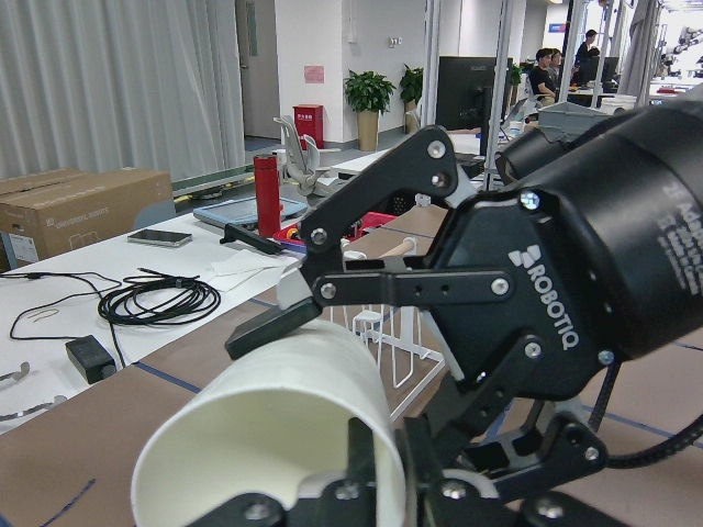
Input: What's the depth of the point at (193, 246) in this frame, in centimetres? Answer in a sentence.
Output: Relative to the camera, the point at (193, 246) sits at a depth of 135.9cm.
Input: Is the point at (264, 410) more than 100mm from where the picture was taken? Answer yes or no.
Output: Yes
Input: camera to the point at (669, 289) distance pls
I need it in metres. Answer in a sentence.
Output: The z-distance from the camera to the point at (669, 289) is 0.151m.
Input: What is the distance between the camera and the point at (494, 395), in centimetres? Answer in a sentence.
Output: From the lens, the point at (494, 395) is about 17.6cm away.
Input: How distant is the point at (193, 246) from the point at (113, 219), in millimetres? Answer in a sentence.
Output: Measured point to point, the point at (113, 219) and the point at (193, 246) are 1896mm apart.
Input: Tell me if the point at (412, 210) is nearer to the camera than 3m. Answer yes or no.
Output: Yes
